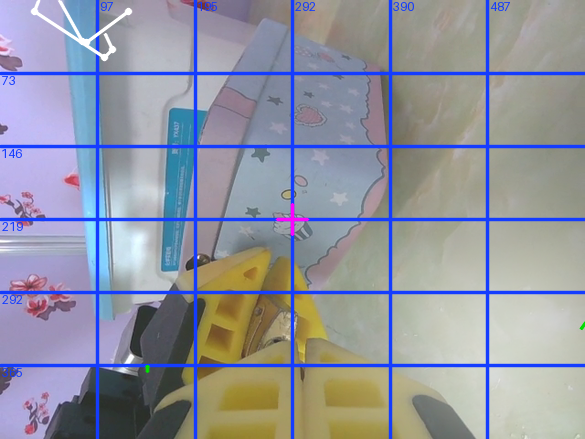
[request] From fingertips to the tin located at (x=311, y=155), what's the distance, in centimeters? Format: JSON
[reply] {"estimate_cm": 8}
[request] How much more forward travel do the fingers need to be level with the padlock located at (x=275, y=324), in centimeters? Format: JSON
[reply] {"estimate_cm": 3}
